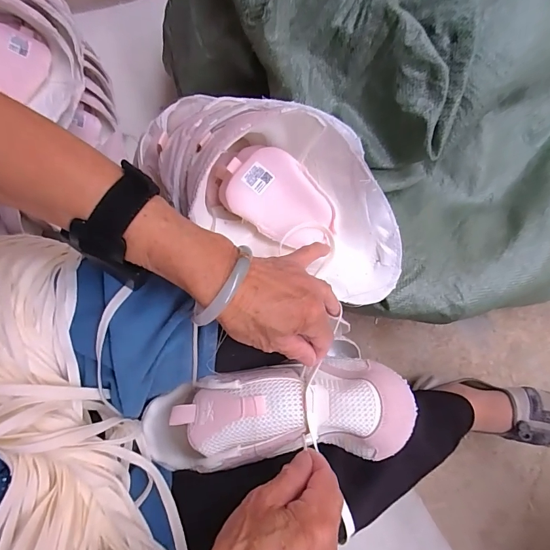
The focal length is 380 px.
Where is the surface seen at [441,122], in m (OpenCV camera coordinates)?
(0.240, -0.220, 0.543)

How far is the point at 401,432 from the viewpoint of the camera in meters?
0.314

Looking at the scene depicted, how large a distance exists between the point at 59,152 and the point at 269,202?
0.205 m

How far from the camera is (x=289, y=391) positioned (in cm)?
32.4

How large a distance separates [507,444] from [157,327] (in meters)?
0.680

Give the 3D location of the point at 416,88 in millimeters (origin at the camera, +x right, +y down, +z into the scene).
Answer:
(198, -261, 527)

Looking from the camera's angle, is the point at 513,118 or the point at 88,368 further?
the point at 513,118

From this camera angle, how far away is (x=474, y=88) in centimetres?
53.3

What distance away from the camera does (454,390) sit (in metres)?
0.592

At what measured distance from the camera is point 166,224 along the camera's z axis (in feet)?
0.790

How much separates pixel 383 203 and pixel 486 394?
1.295ft

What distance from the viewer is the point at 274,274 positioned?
0.915 ft

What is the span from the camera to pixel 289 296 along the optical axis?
0.273 meters

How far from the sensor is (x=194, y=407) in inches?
12.94

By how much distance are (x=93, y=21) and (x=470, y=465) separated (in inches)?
46.08

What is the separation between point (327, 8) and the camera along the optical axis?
1.659 feet

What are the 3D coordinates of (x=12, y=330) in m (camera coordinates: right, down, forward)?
(-0.200, 0.042, 0.287)

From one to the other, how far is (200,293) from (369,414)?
6.92 inches

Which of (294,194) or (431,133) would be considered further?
(431,133)

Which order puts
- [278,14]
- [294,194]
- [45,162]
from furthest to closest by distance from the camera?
[278,14], [294,194], [45,162]

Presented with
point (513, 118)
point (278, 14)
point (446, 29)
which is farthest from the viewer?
point (513, 118)

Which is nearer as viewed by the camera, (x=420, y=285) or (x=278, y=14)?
(x=278, y=14)

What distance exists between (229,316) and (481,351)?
622 millimetres
